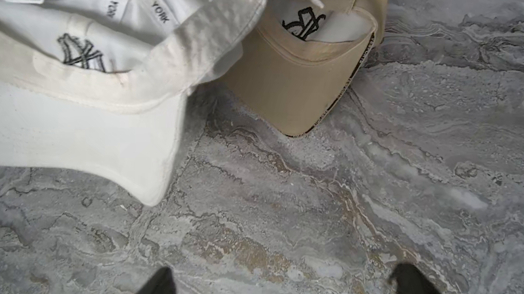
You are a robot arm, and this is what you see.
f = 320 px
(1) which way do i move the gripper sideways to get away from the tan cap at <306, 80>?
Solution: Left
(2) Along the image's horizontal axis, which side of the white baseball cap at <44, 114> do the jaws fall on?
Solution: Right
(3) If the camera-carrying gripper advances 30 cm, do the fingertips stop short of the point even with the white baseball cap at <44, 114>? (yes/no)
Solution: No
